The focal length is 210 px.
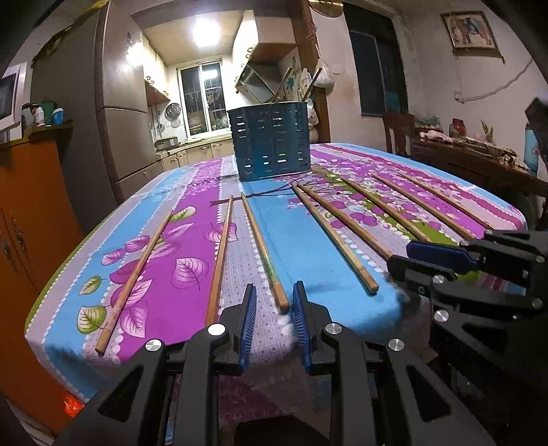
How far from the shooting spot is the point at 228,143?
292.3 centimetres

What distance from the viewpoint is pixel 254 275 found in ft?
0.509

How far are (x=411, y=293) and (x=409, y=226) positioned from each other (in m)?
0.090

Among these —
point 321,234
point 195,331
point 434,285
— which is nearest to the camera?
point 434,285

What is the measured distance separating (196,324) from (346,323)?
9.1 cm

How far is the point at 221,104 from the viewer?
307.6 centimetres

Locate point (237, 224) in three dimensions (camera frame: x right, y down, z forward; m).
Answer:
(-0.040, -0.011, 0.234)

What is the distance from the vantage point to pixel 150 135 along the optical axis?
1071mm

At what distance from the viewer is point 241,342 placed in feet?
0.243

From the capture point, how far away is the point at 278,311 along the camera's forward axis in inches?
4.80

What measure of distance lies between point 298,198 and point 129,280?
0.226 meters

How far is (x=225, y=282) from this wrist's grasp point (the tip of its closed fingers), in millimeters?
42

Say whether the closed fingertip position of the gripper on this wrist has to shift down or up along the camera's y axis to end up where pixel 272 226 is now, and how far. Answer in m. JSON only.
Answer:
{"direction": "up", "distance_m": 0.042}

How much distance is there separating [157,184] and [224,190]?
12.46 inches

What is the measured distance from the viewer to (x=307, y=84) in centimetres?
138.3

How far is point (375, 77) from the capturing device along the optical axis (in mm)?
1450

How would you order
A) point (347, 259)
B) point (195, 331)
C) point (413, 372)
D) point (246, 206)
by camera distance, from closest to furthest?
point (413, 372) < point (195, 331) < point (347, 259) < point (246, 206)

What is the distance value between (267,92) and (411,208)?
257.4 cm

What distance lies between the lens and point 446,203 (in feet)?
0.728

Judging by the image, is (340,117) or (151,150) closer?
(151,150)

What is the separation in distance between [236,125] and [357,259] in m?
0.316

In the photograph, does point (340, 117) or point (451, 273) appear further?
point (340, 117)

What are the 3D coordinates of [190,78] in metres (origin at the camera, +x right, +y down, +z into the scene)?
(-1.412, -2.632, 2.670)

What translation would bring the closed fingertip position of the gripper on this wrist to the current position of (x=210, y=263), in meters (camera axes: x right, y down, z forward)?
(-0.054, -0.009, 0.044)

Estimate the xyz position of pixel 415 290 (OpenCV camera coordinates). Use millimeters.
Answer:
(84, 33, 100)

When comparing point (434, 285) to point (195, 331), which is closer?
point (434, 285)

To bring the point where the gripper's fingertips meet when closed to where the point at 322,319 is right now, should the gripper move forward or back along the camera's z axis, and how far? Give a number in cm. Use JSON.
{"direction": "back", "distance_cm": 4.5}
